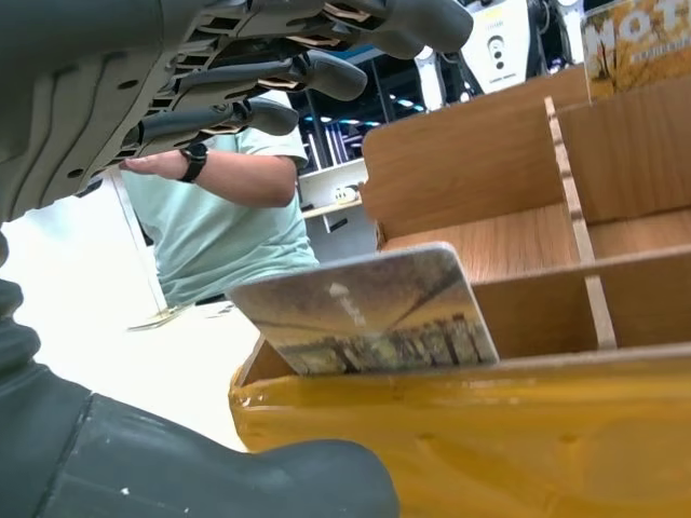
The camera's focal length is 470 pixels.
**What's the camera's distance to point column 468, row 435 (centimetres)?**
10.2 cm.

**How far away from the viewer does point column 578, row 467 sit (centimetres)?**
9.4 cm.

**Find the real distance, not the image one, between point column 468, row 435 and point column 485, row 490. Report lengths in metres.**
0.014 m.

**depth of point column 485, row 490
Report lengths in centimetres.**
10.3 cm.

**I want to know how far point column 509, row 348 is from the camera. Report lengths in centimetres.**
13.1 cm.

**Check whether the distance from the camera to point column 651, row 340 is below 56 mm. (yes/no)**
No.

